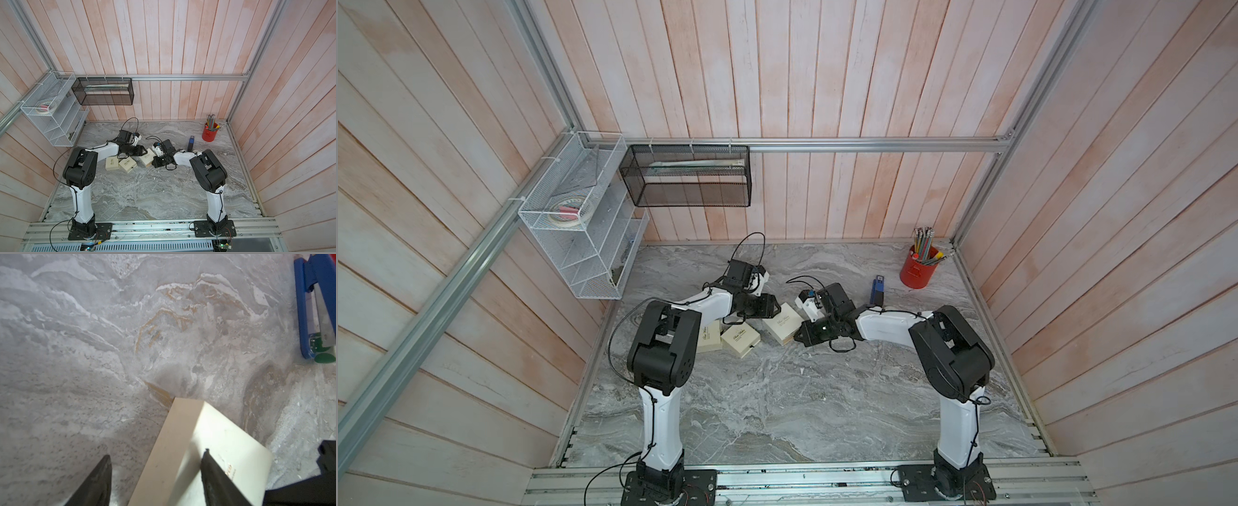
1. Relative to my gripper, is the blue stapler seen at column 326, row 305 on the left or the right? Tell me briefly.
Right, as far as I can tell.
2. How should the TCP move, along its own three axes, to reach the lid seen at column 224, row 435? Tell me briefly.
I'd say 4.6 cm to the right, 0.8 cm up and 1.1 cm forward.
3. How far forward is the blue stapler seen at column 326, row 305, measured from the fingertips along where the gripper points? Tell me briefly.
Estimated 17.6 cm.
4. Looking through the wrist camera, do I go up or down to face the blue stapler seen at column 326, row 305 head-on? Tell me briefly.
In the picture, up.
